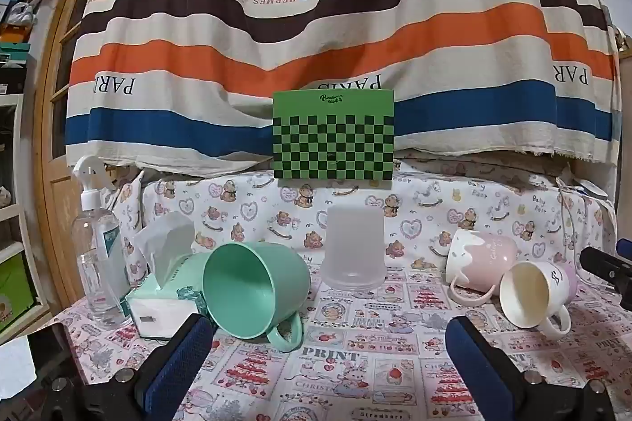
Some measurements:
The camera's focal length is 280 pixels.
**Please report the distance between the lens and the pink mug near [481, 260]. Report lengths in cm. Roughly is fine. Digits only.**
32

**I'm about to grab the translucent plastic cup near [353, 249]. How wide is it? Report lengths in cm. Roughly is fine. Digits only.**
9

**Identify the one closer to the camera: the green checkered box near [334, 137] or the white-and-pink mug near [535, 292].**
white-and-pink mug

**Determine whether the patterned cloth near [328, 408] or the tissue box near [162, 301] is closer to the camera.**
patterned cloth

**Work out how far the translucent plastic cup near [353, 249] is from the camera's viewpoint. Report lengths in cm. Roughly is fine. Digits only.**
37

